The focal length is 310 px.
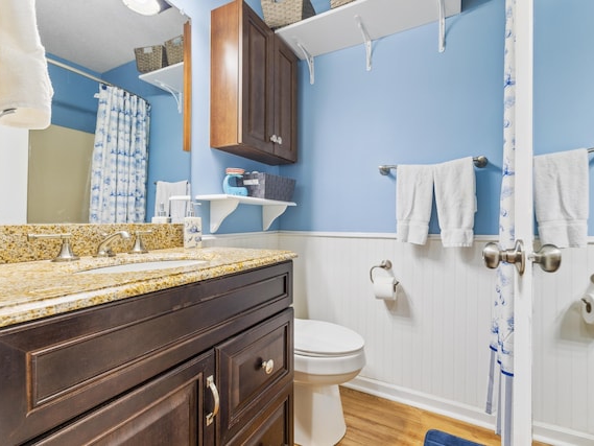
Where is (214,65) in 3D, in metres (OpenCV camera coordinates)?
(-0.42, -0.81, 1.59)

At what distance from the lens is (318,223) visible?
2.00 m

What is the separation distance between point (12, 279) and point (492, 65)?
6.58 feet

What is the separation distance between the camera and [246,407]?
36.3 inches

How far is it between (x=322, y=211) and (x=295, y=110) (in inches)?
27.4

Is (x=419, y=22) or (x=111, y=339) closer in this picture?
(x=111, y=339)

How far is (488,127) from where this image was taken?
4.93 feet

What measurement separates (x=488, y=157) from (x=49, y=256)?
1.86 m

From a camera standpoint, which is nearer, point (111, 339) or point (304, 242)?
point (111, 339)

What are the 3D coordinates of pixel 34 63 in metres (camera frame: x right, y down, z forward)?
(-0.62, -0.38, 0.75)

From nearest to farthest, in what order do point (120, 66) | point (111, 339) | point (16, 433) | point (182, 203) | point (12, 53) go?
point (16, 433), point (111, 339), point (12, 53), point (120, 66), point (182, 203)

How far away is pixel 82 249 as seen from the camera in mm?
1077

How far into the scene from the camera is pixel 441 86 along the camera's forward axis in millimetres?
1630

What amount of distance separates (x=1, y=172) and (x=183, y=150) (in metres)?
0.69

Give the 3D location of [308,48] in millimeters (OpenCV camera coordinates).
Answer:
(78, -1105, 1938)

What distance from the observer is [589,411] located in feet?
3.15

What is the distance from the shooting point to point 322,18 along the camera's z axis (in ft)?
5.46

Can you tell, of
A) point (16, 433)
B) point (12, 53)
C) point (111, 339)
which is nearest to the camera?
point (16, 433)

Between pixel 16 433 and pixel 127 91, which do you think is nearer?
pixel 16 433

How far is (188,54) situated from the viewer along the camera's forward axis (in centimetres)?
151

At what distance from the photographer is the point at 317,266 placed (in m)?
2.00

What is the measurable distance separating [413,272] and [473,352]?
49cm

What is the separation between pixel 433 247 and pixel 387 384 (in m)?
0.85
